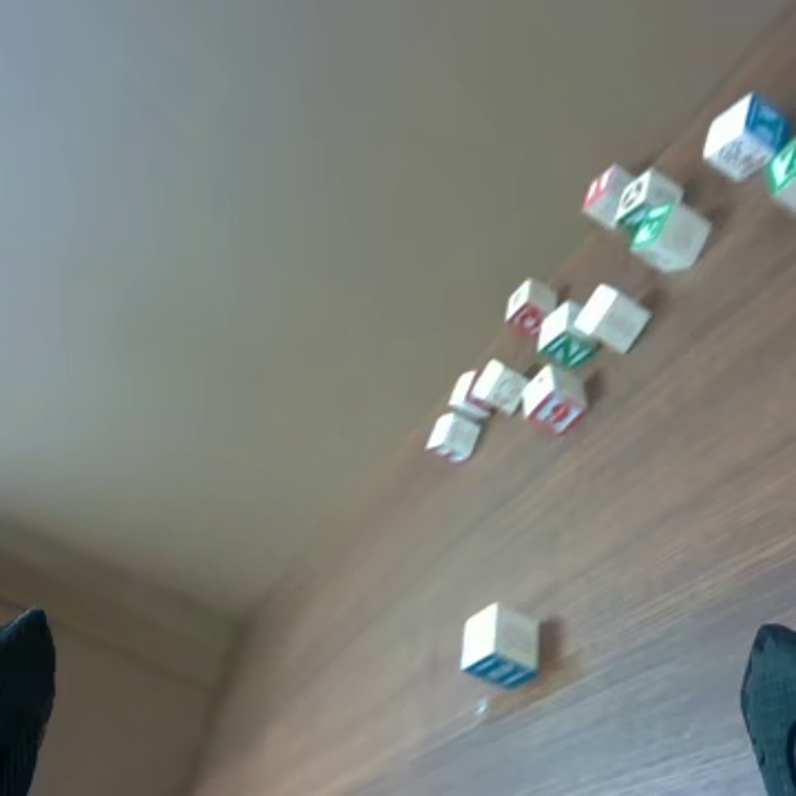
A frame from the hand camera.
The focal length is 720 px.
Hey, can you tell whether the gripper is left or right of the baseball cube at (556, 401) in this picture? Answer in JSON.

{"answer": "left"}

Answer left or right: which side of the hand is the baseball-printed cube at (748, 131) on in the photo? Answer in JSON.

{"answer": "right"}

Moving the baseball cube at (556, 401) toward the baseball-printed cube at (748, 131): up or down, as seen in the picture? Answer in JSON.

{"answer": "up"}

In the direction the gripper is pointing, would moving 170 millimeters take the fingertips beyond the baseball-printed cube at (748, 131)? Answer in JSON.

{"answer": false}

